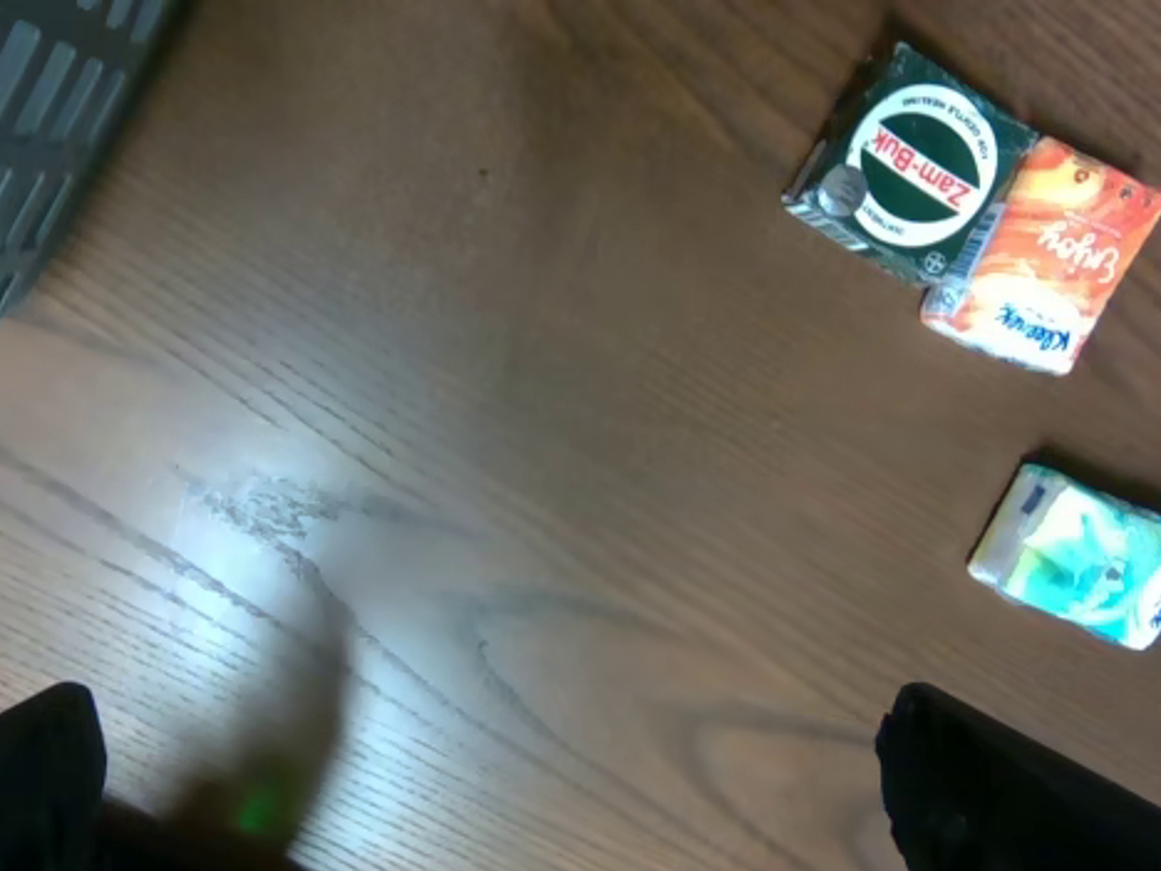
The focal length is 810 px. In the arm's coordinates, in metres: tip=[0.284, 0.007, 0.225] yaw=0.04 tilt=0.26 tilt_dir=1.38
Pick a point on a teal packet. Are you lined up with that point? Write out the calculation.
Teal packet: pixel (1082, 557)
Spot straight below the gripper: (446, 413)
Gap right in the picture ≈ 0.253 m
Gap up in the picture ≈ -0.052 m
Picture right, in the arm's axes = (cos(yaw), sin(yaw)) = (cos(0.04), sin(0.04)) = (0.999, 0.040)
Picture up, in the arm's axes = (-sin(yaw), cos(yaw)) = (-0.040, 0.999)
Move = gap right * picture right + gap up * picture up = 0.253 * (0.999, 0.040) + (-0.052) * (-0.040, 0.999) = (0.255, -0.042) m
Goal = tip + move = (0.284, 0.007) + (0.255, -0.042) = (0.539, -0.035) m
Distance to move = sqrt(0.255^2 + (-0.042)^2) = 0.258 m
Lined up (within 0.02 m)? 0.258 >= 0.02, so no
